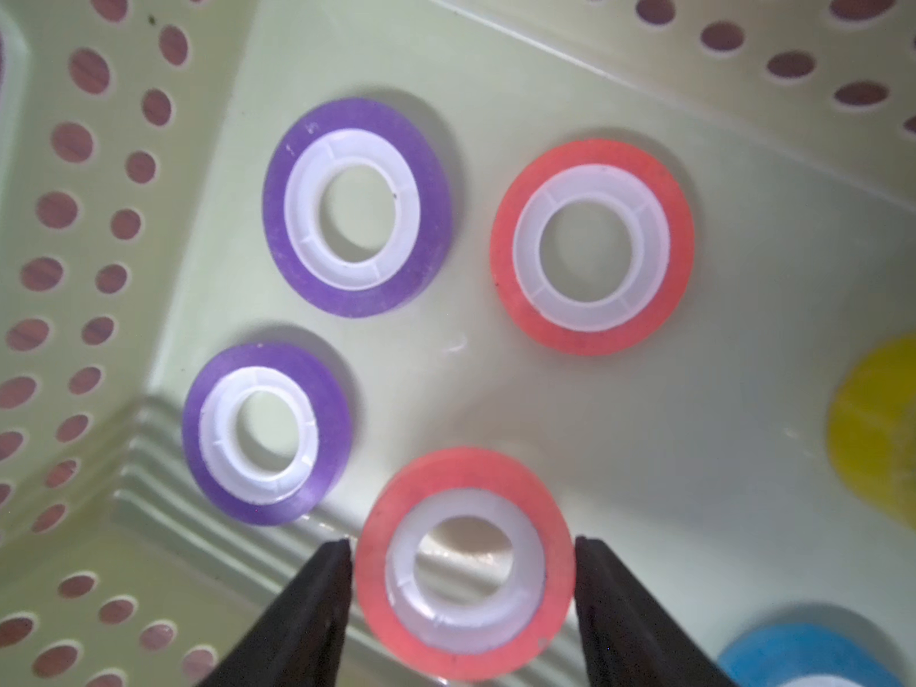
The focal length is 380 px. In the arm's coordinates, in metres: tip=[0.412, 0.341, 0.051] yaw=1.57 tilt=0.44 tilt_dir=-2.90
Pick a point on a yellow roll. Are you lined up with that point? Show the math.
Yellow roll: pixel (878, 416)
Spot straight below the gripper: (470, 512)
Offset right in the picture ≈ 0.102 m
Offset up in the picture ≈ 0.035 m
Picture right, in the arm's axes = (cos(yaw), sin(yaw)) = (cos(1.57), sin(1.57)) = (0.001, 1.000)
Picture up, in the arm's axes = (-sin(yaw), cos(yaw)) = (-1.000, 0.001)
Move = offset right × picture right + offset up × picture up = 0.102 × (0.001, 1.000) + 0.035 × (-1.000, 0.001) = (-0.035, 0.102) m
Target = tip + move = (0.412, 0.341) + (-0.035, 0.102) = (0.377, 0.443) m
Length of the move = √((-0.035)² + 0.102²) = 0.108 m
Lined up (within 0.02 m)? 0.108 ≥ 0.02, so no
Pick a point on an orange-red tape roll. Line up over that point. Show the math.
Orange-red tape roll: pixel (474, 470)
Spot straight below the gripper: (470, 512)
Offset right in the picture ≈ 0.002 m
Offset up in the picture ≈ 0.024 m
Picture right, in the arm's axes = (cos(yaw), sin(yaw)) = (cos(1.57), sin(1.57)) = (0.001, 1.000)
Picture up, in the arm's axes = (-sin(yaw), cos(yaw)) = (-1.000, 0.001)
Move = offset right × picture right + offset up × picture up = 0.002 × (0.001, 1.000) + 0.024 × (-1.000, 0.001) = (-0.024, 0.002) m
Target = tip + move = (0.412, 0.341) + (-0.024, 0.002) = (0.388, 0.343) m
Length of the move = √((-0.024)² + 0.002²) = 0.024 m
Lined up before moving (within 0.02 m)? 0.024 ≥ 0.02, so no
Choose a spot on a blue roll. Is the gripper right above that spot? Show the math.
Blue roll: pixel (795, 648)
Spot straight below the gripper: (470, 512)
Offset right in the picture ≈ 0.095 m
Offset up in the picture ≈ -0.031 m
Picture right, in the arm's axes = (cos(yaw), sin(yaw)) = (cos(1.57), sin(1.57)) = (0.001, 1.000)
Picture up, in the arm's axes = (-sin(yaw), cos(yaw)) = (-1.000, 0.001)
Move = offset right × picture right + offset up × picture up = 0.095 × (0.001, 1.000) + (-0.031) × (-1.000, 0.001) = (0.031, 0.095) m
Target = tip + move = (0.412, 0.341) + (0.031, 0.095) = (0.443, 0.436) m
Length of the move = √(0.031² + 0.095²) = 0.100 m
Lined up (within 0.02 m)? 0.100 ≥ 0.02, so no
